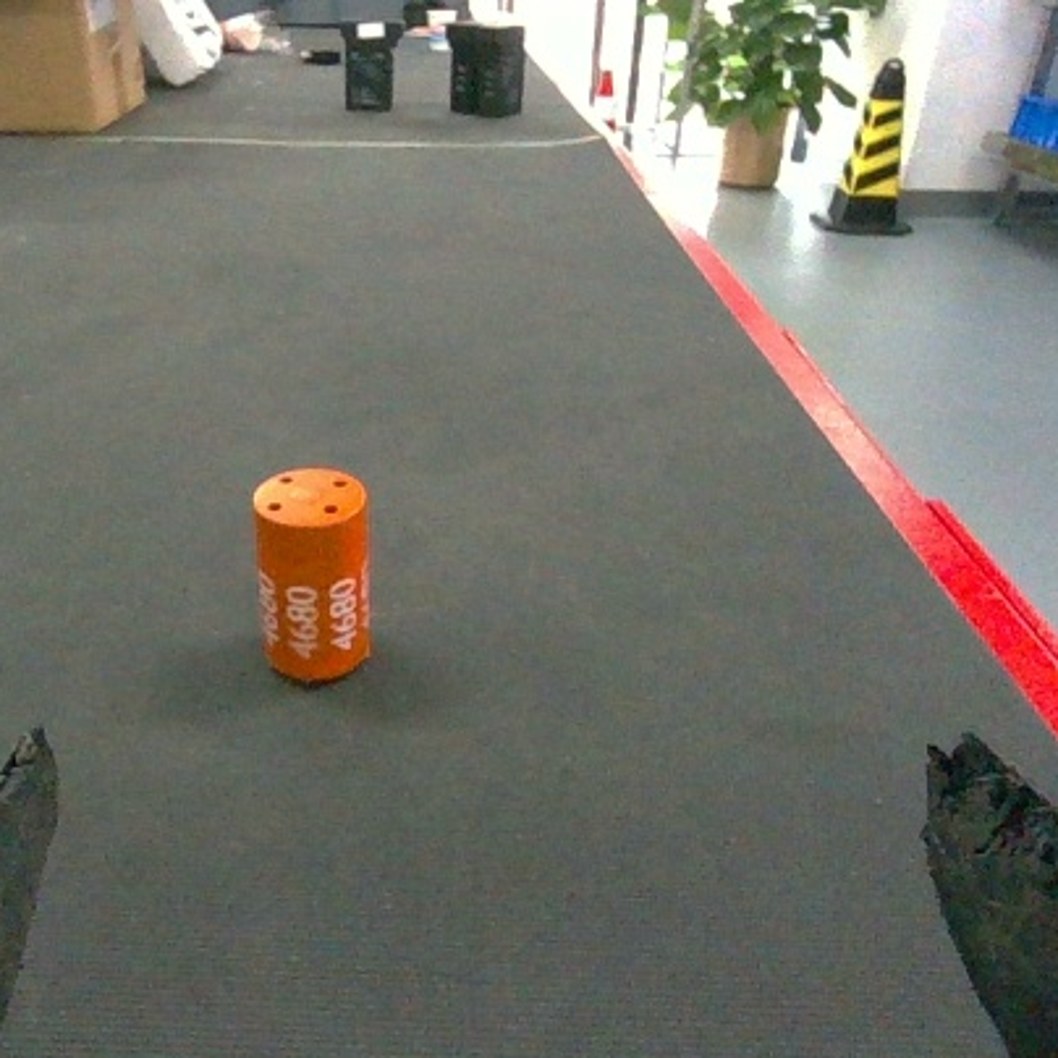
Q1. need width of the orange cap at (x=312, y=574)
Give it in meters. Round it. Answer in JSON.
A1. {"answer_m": 0.04}

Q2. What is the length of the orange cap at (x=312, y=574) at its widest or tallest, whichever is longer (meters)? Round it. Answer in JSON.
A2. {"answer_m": 0.09}

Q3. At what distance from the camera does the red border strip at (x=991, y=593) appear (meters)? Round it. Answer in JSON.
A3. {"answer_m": 0.48}

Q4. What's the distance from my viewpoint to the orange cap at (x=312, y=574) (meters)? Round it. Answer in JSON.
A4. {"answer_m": 0.40}

